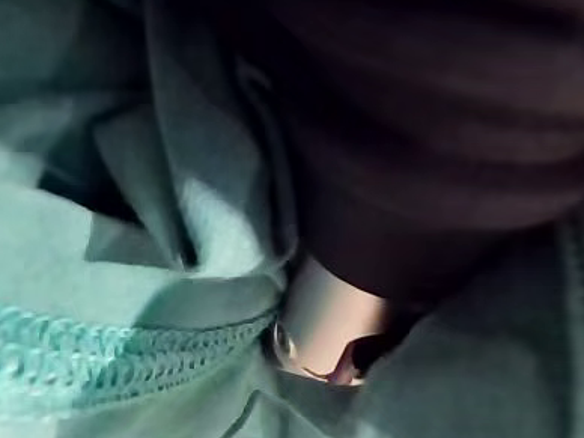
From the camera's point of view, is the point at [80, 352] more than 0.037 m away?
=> Yep.
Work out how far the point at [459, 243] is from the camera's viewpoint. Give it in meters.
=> 0.089 m.
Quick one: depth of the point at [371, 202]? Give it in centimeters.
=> 8.0 cm.
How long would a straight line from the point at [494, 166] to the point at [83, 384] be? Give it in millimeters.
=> 78 mm.
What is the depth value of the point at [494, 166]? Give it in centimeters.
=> 7.6 cm.
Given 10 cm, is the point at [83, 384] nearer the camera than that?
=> Yep.
